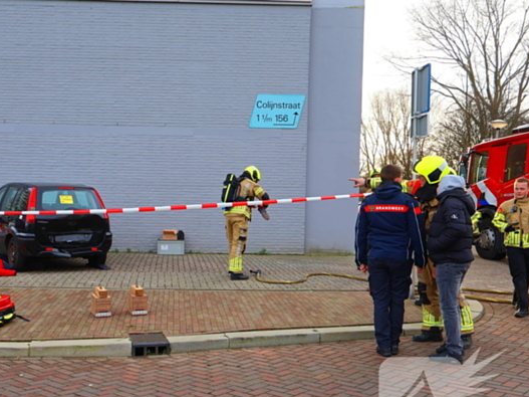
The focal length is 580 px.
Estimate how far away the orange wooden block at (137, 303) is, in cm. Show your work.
Edges: (138, 295), (138, 315)
Actual size: about 24.9 cm
Apparent size = 315 - 295 = 20 px
Distance = focal length * actual size / apparent size = 580 * 24.9 / 20 = 722.1 cm
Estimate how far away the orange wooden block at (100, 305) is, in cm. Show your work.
Edges: (101, 297), (101, 317)
Actual size: about 24.5 cm
Apparent size = 317 - 297 = 20 px
Distance = focal length * actual size / apparent size = 580 * 24.5 / 20 = 710.5 cm
